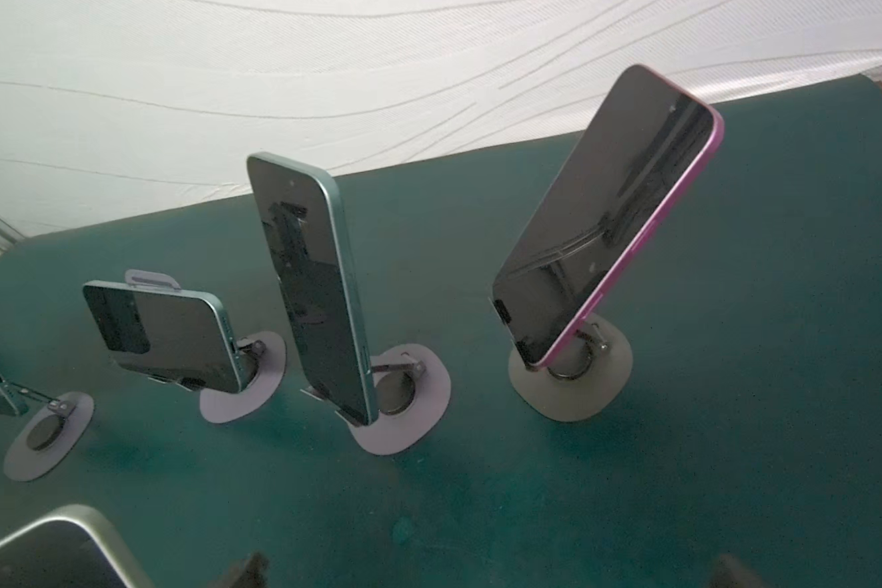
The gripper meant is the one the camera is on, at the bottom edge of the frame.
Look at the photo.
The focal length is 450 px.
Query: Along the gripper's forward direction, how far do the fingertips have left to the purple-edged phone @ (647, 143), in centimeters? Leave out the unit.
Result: 16.2
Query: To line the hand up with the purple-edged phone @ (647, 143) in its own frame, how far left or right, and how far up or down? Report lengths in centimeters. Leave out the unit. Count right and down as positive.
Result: 7.8, -6.3
